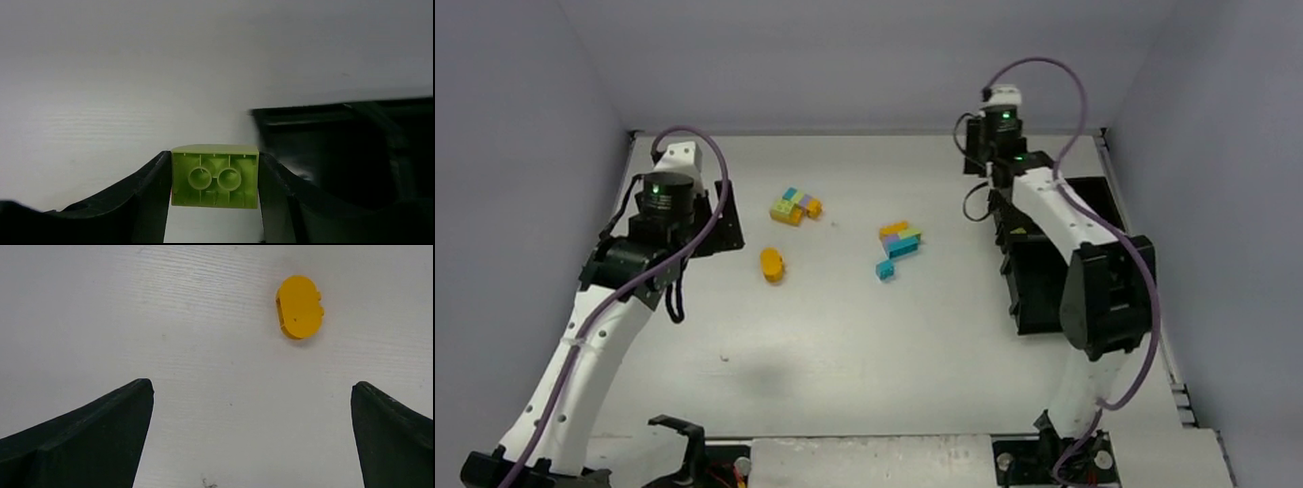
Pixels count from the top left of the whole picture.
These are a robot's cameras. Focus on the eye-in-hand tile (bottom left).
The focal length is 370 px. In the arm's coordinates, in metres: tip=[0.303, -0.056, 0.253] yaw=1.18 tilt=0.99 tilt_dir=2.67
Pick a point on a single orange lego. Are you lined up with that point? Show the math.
Single orange lego: at (300, 307)
Going straight down, the gripper lands at: (231, 384)
Offset right in the image ≈ 0.066 m
Offset up in the image ≈ 0.076 m
Image right, in the arm's axes = (cos(yaw), sin(yaw)) = (cos(1.18), sin(1.18)) = (0.381, 0.925)
Image up, in the arm's axes = (-sin(yaw), cos(yaw)) = (-0.925, 0.381)
Move = offset right * image right + offset up * image up = 0.066 * (0.381, 0.925) + 0.076 * (-0.925, 0.381) = (-0.045, 0.090) m
Goal = tip + move = (0.303, -0.056) + (-0.045, 0.090) = (0.258, 0.034) m
Length of the move = sqrt((-0.045)^2 + 0.090^2) = 0.101 m
Lined up (within 0.02 m)? 0.101 >= 0.02, so no
